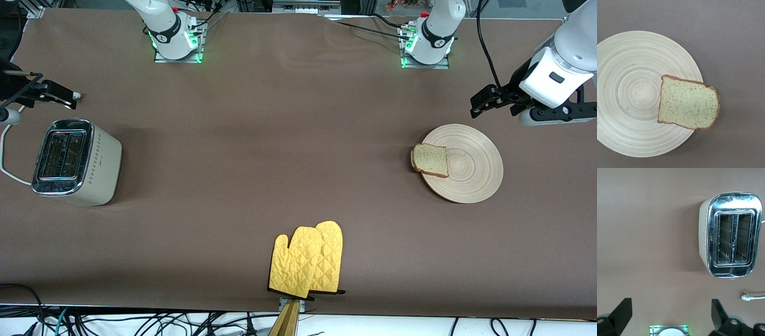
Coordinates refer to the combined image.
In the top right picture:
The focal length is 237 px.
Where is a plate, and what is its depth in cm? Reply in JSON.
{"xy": [617, 91], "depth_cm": 57.4}
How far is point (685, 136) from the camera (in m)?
0.564
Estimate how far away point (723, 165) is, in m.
0.613
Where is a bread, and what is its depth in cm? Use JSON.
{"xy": [689, 103], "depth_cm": 53.9}
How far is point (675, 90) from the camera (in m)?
0.547
